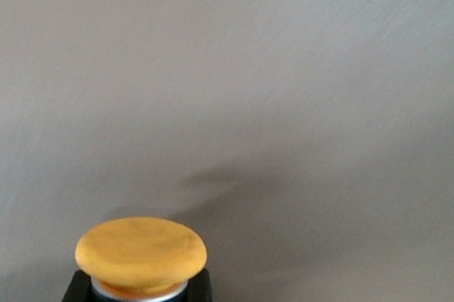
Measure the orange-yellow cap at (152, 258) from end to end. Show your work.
Actual size ≈ 3.7 cm
Endpoints: (76, 258), (206, 258)
Size in the image = 206 − 76 = 130 px
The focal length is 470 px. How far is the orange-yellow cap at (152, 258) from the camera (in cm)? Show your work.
Depth = focal length × actual size / size in the image = 470 × 3.7 / 130 = 13.4 cm
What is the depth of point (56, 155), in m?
0.197
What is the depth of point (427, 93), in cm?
17.3
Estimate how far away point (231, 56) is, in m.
0.183
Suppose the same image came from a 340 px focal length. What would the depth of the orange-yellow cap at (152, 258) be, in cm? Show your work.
Depth = focal length × actual size / size in the image = 340 × 3.7 / 130 = 9.7 cm
